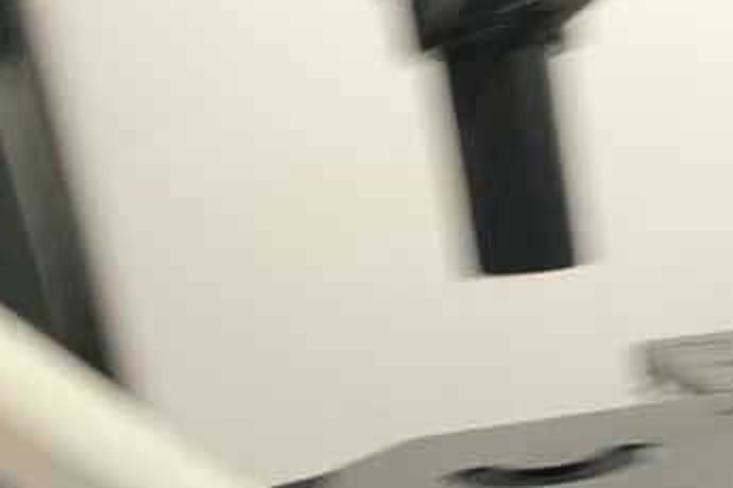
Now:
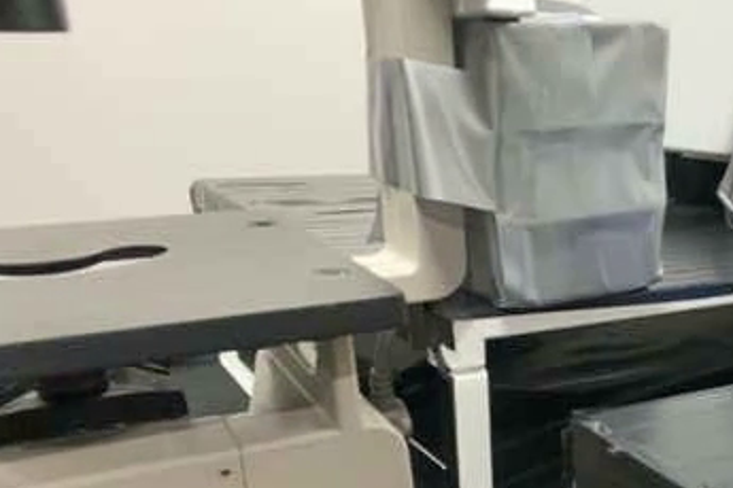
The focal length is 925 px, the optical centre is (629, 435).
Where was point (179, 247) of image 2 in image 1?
[671, 447]
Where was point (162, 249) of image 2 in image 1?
[649, 446]
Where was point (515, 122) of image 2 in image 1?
out of view
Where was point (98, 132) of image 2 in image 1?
[553, 309]
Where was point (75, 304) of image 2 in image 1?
out of view
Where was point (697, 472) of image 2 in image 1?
out of view
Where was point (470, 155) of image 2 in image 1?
out of view
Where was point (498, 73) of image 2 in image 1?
out of view
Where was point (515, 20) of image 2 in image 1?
out of view
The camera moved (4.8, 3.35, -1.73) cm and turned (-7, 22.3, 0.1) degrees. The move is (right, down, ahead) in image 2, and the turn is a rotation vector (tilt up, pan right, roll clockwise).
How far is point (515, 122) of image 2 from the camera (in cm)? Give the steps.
Match in image 1: out of view, so can't triangulate
Estimated depth ≈ 36.1 cm
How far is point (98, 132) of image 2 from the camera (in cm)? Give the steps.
Match in image 1: (553, 309)
Lens distortion: too large to triangulate
Estimated depth ≈ 80.8 cm
